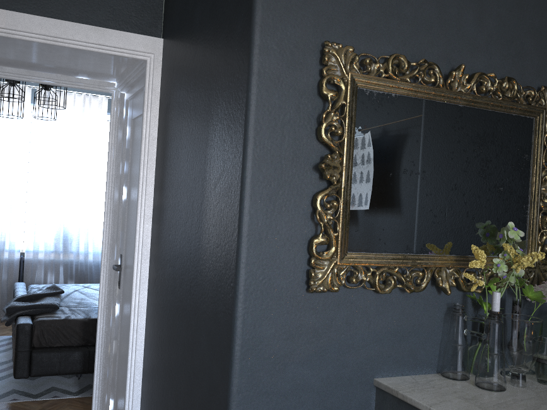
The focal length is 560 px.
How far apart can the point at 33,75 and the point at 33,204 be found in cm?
373

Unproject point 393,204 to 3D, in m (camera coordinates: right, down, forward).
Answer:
(0.39, 0.00, 1.84)

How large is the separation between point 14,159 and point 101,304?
12.4 feet

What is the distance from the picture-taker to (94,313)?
14.6 ft

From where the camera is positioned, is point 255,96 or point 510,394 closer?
point 255,96

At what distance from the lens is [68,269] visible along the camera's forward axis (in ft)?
22.2

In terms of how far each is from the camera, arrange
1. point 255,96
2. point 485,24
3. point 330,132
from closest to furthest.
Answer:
point 255,96 → point 330,132 → point 485,24

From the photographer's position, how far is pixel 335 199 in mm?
1769

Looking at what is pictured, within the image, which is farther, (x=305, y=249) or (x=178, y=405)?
(x=178, y=405)

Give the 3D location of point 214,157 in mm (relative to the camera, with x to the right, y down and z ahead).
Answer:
(-197, -160, 1874)

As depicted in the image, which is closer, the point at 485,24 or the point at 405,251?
the point at 405,251

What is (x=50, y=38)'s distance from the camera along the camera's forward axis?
2.43 meters

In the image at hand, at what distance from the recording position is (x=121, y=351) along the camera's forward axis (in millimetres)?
3238

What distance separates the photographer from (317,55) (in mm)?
1729

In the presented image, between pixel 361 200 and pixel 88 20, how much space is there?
61.9 inches

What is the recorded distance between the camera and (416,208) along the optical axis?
188 cm

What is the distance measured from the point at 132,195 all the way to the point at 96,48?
0.95m

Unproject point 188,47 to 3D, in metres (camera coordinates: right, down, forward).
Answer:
(-0.34, -0.63, 2.23)

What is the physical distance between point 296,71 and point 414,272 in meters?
0.76

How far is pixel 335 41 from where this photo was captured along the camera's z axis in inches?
69.1

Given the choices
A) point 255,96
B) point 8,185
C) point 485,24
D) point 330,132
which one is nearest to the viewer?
point 255,96

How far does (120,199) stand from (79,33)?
3.96 feet

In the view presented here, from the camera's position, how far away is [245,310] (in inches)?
64.7
